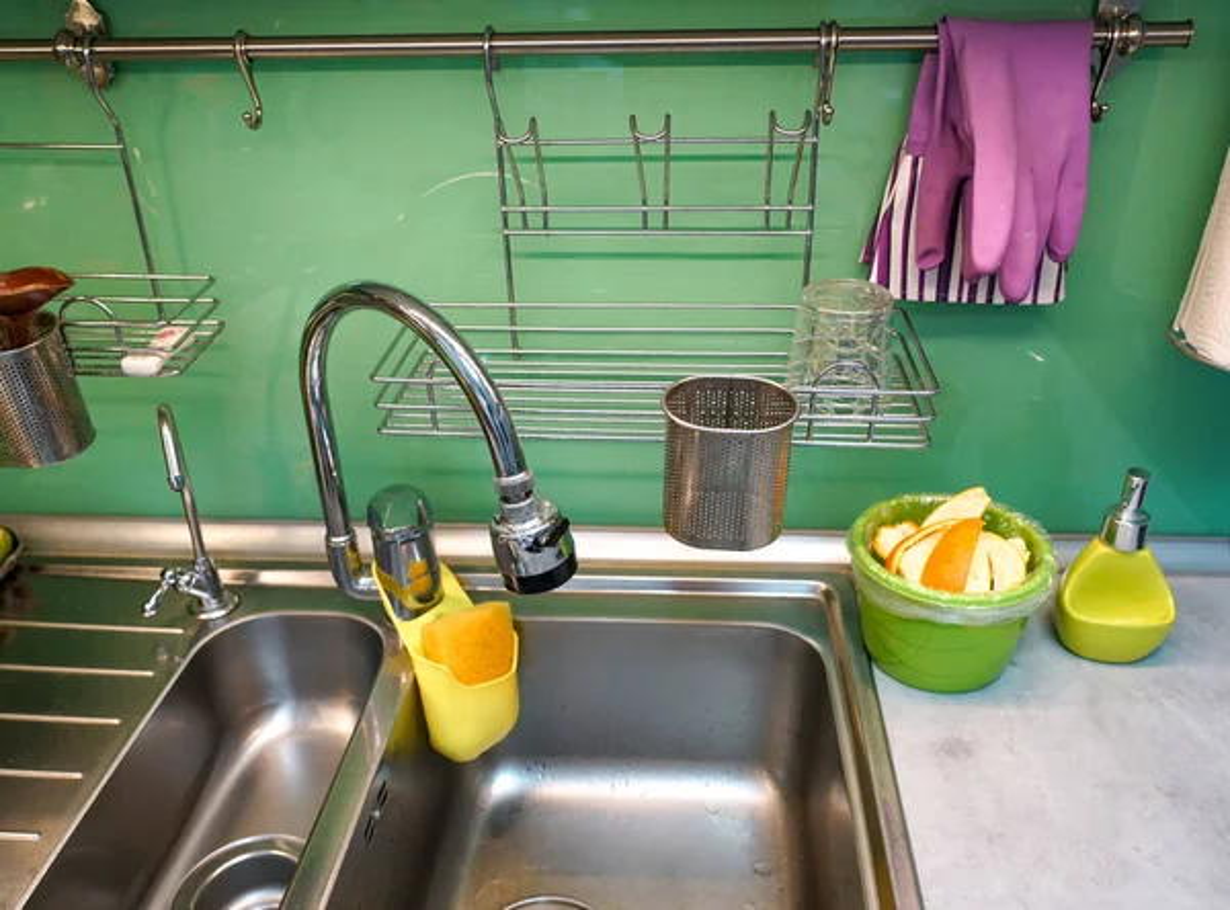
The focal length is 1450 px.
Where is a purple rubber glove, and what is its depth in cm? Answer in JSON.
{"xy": [1007, 146], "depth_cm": 99.5}
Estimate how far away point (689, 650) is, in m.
1.21
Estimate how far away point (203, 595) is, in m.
1.23
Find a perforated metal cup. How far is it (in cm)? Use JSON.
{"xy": [726, 460], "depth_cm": 104.1}
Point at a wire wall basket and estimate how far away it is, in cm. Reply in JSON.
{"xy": [638, 369], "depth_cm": 118.8}
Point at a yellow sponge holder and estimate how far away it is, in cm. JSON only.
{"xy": [452, 697], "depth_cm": 112.6}
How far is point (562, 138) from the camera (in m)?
1.10
